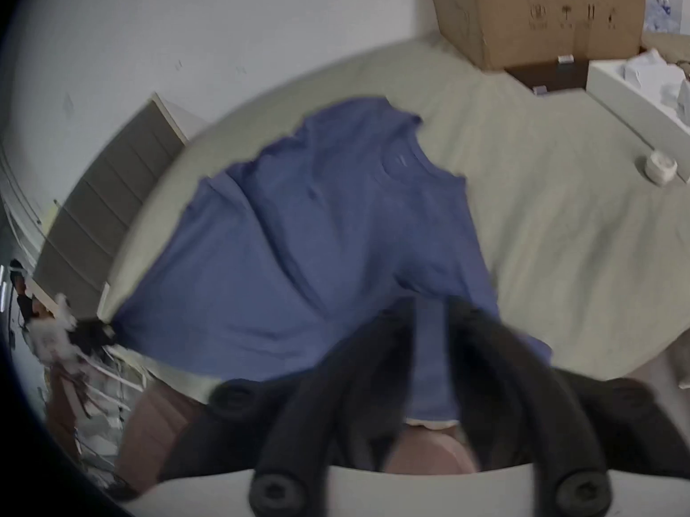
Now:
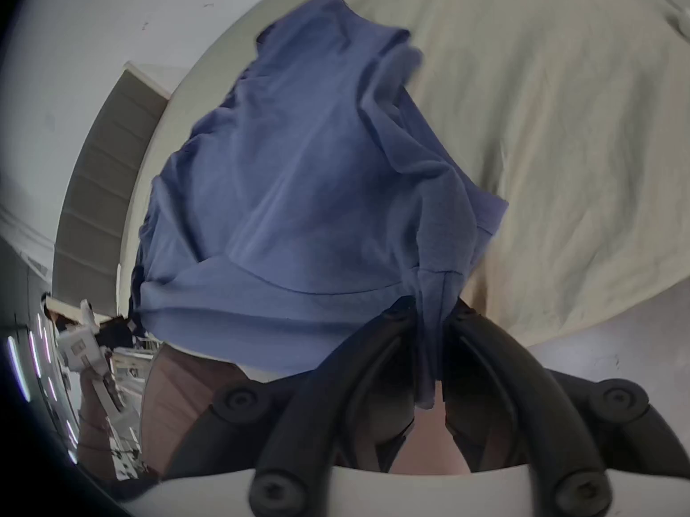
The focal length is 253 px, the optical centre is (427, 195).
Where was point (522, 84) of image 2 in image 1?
[515, 241]
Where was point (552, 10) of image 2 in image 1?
[545, 167]
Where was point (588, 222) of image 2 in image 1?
[548, 339]
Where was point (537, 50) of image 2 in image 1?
[528, 210]
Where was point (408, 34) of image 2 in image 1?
[434, 181]
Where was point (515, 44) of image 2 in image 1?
[513, 204]
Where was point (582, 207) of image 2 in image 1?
[545, 330]
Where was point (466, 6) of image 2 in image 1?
[479, 158]
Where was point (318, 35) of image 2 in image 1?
[359, 163]
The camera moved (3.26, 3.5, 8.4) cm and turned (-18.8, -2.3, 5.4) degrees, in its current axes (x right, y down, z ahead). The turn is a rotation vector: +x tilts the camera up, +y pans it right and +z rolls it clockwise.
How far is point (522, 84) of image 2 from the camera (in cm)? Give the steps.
Same point in image 1: (515, 241)
Lens distortion: too large to triangulate
Depth ≈ 15.8 cm
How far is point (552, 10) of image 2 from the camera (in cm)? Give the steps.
Same point in image 1: (545, 167)
Lens distortion: too large to triangulate
Depth ≈ 18.2 cm
